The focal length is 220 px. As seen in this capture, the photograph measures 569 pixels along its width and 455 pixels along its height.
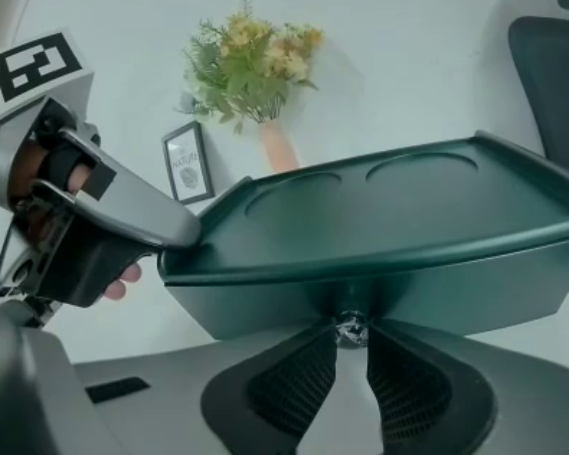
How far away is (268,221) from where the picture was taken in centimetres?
15.5

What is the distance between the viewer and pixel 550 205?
0.180 feet

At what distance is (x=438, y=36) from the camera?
0.256 m

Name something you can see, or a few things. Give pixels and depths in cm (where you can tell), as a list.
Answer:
- box (379, 232): 10.6 cm
- small metal knob (352, 326)

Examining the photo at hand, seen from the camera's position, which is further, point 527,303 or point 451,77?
point 451,77

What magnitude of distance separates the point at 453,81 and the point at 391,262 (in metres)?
0.458

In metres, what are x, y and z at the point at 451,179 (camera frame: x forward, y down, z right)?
(0.110, -0.031, 0.105)

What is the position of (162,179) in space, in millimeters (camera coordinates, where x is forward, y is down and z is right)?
(704, -149, -406)

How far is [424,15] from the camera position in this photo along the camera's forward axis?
0.245 meters

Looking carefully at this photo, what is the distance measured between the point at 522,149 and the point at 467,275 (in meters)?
0.103

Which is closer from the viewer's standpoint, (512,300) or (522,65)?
(512,300)

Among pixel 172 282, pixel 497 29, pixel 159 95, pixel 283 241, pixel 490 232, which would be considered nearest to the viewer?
pixel 490 232

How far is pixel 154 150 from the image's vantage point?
65.1 centimetres

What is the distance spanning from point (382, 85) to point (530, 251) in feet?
1.429

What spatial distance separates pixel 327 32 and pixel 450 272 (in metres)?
0.481

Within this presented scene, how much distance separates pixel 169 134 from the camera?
0.594 metres

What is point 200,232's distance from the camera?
0.530 feet

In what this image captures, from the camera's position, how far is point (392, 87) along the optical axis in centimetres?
34.8
